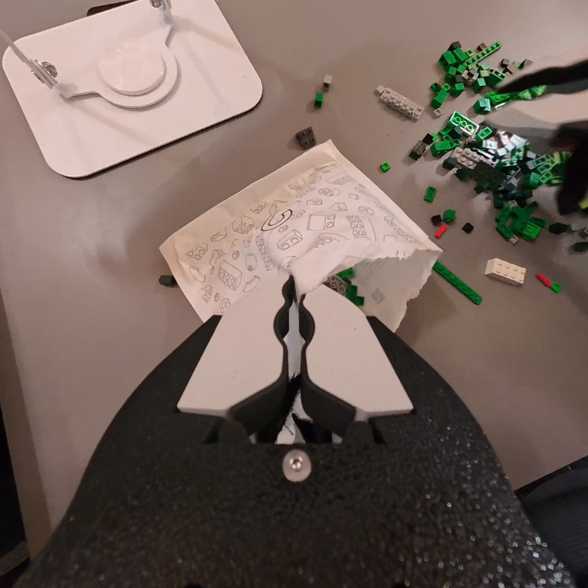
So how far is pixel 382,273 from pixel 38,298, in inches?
11.8in
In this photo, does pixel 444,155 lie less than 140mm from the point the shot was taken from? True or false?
false
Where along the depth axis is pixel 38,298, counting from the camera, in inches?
8.7in
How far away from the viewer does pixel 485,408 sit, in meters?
0.232m
